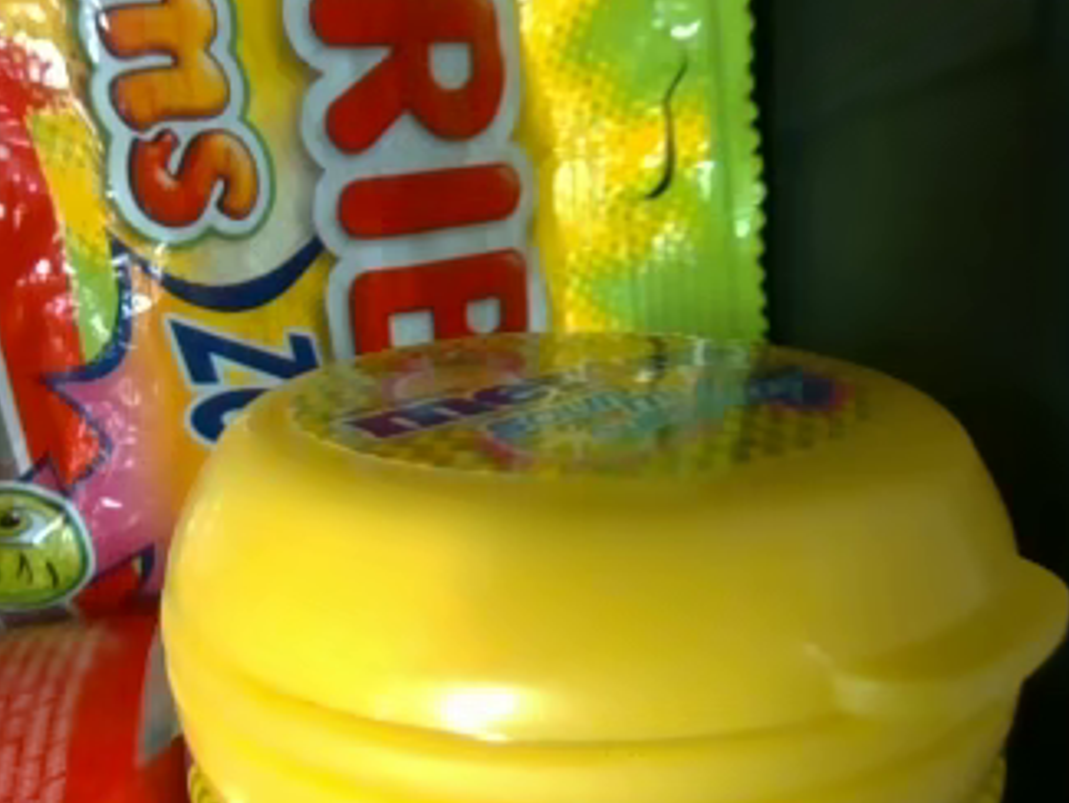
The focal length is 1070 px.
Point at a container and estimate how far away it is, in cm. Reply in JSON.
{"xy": [610, 620], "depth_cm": 5.8}
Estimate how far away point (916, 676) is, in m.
0.063
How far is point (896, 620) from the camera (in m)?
0.064
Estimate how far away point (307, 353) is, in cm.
11.5
